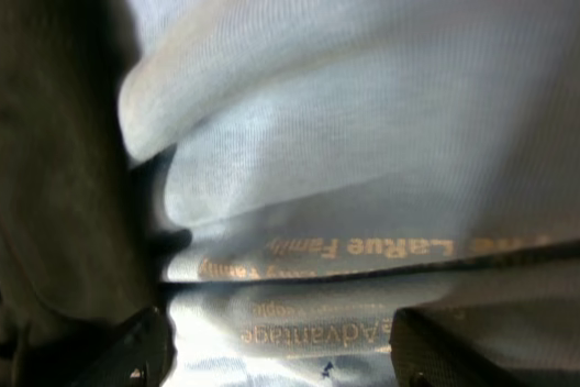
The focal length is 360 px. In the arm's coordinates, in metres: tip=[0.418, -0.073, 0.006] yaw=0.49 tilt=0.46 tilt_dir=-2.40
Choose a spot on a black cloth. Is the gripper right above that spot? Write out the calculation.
Black cloth: pixel (42, 276)
Where the gripper would land: (291, 304)
Error right in the picture ≈ -0.081 m
Error up in the picture ≈ -0.005 m, ignoring height (the point only appears above the landing spot because of the viewpoint)
Picture right, in the arm's axes = (cos(yaw), sin(yaw)) = (cos(0.49), sin(0.49)) = (0.882, 0.471)
Picture up, in the arm's axes = (-sin(yaw), cos(yaw)) = (-0.471, 0.882)
Move = error right · picture right + error up · picture up = -0.081 · (0.882, 0.471) + (-0.005) · (-0.471, 0.882) = (-0.069, -0.043) m
Target = tip + move = (0.418, -0.073) + (-0.069, -0.043) = (0.349, -0.116) m
Distance to move = √((-0.069)² + (-0.043)²) = 0.081 m
Lined up (within 0.02 m)? 0.081 ≥ 0.02, so no
